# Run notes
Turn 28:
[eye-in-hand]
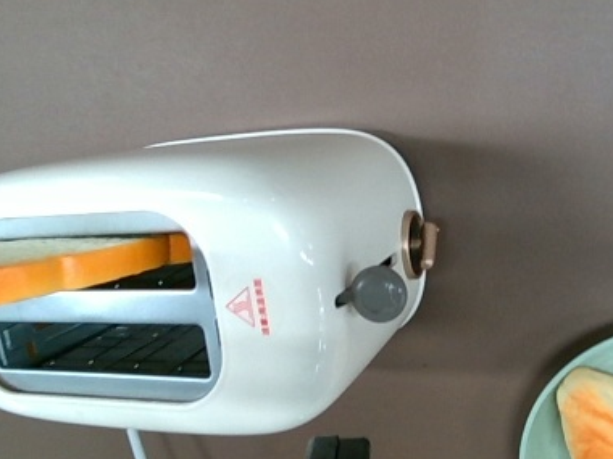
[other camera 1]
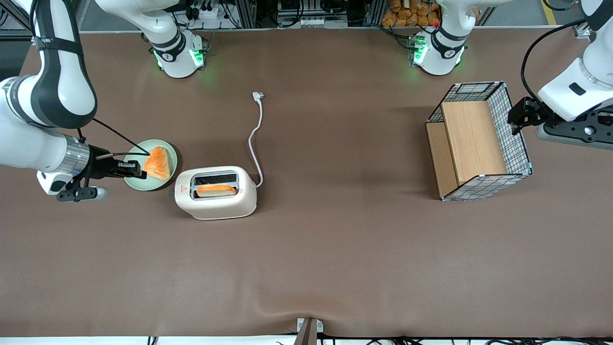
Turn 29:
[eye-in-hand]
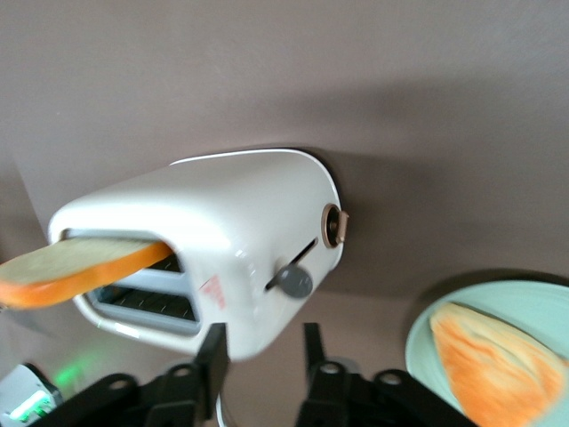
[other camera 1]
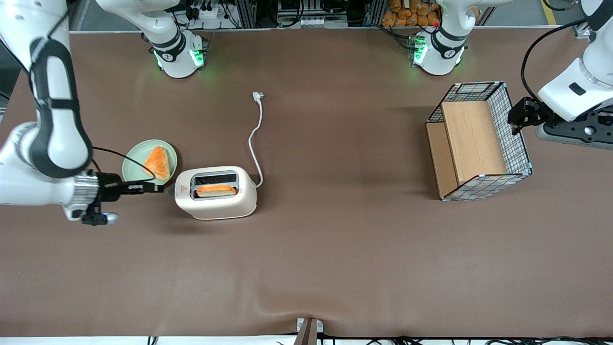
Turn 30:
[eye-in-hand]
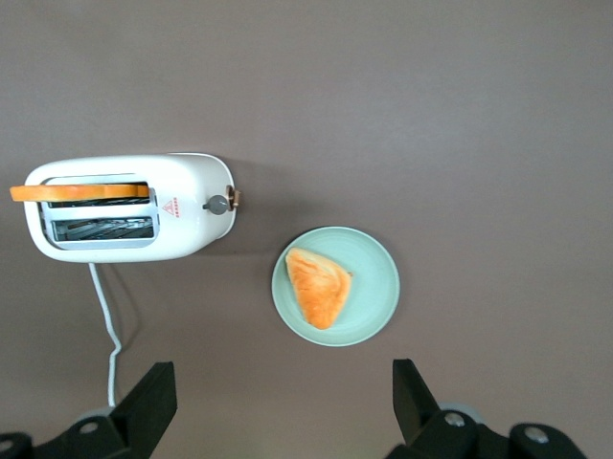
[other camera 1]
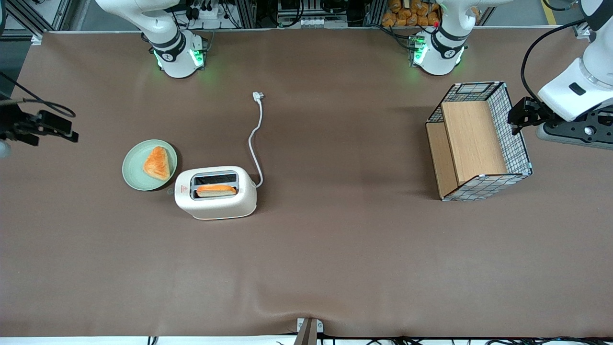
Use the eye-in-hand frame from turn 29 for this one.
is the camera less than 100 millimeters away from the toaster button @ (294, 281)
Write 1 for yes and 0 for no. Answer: 0
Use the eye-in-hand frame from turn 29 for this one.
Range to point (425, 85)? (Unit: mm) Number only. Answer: 266
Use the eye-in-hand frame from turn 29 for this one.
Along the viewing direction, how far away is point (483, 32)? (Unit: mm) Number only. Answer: 238
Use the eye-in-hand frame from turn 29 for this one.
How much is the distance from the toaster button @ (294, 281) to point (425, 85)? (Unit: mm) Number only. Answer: 183
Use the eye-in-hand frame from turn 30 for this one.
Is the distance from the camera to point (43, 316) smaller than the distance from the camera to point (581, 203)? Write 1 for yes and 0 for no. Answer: 0
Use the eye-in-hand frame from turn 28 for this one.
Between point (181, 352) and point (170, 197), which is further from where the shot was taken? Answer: point (181, 352)
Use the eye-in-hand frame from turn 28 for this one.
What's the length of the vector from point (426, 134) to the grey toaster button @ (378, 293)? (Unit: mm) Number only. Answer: 154
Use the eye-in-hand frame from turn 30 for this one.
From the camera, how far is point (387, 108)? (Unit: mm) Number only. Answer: 549
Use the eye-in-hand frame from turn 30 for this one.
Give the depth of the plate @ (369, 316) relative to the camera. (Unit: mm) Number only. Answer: 600
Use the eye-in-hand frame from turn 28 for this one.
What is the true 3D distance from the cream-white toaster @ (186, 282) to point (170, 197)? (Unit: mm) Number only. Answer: 44
